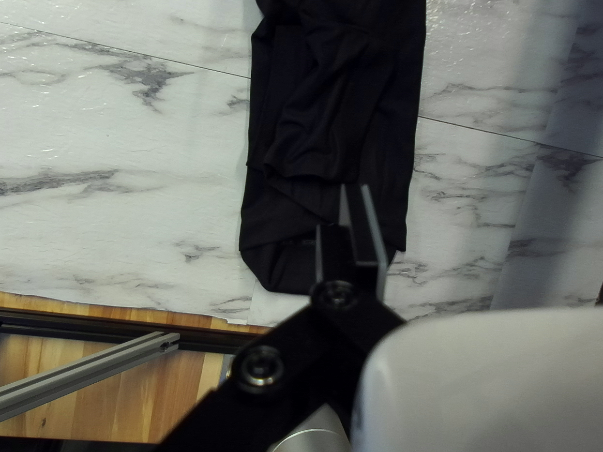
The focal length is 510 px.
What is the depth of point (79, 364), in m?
0.479
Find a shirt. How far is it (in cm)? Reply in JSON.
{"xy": [327, 106], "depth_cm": 50.6}
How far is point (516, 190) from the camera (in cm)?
62.3
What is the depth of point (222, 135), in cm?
54.1
